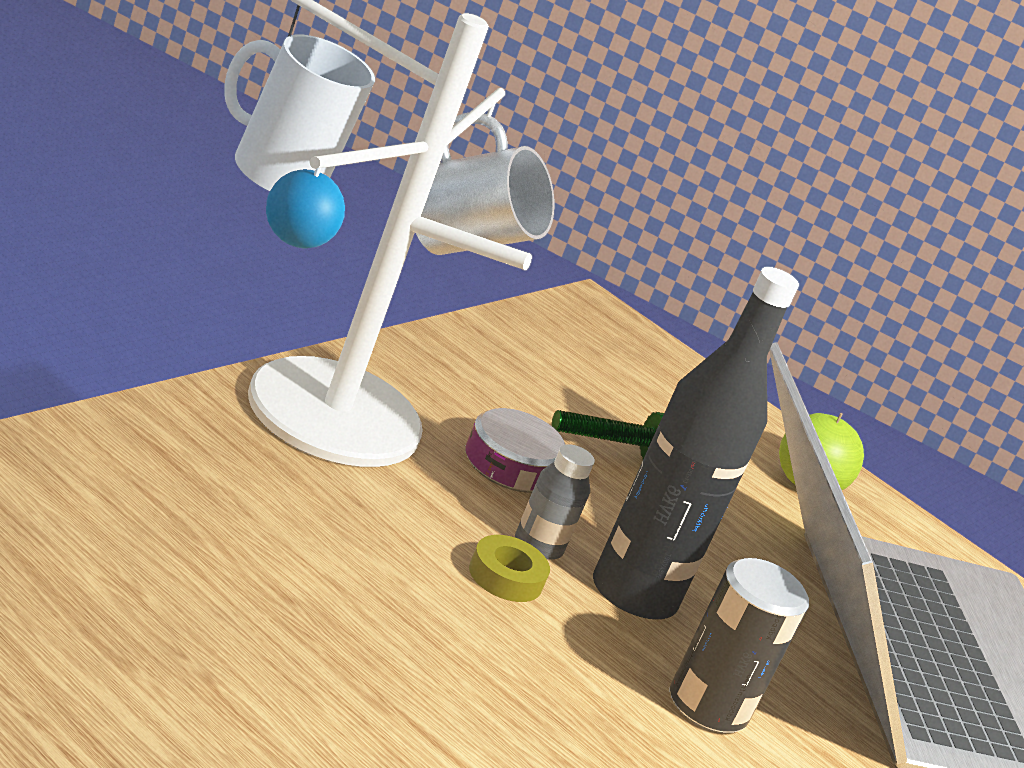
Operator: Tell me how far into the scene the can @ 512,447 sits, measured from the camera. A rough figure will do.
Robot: 6ft
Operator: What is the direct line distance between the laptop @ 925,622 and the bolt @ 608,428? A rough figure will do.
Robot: 1ft
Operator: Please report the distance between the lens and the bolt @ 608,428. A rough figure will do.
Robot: 6ft
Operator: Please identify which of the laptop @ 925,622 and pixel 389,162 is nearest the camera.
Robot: the laptop @ 925,622
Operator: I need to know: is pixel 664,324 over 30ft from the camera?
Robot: no
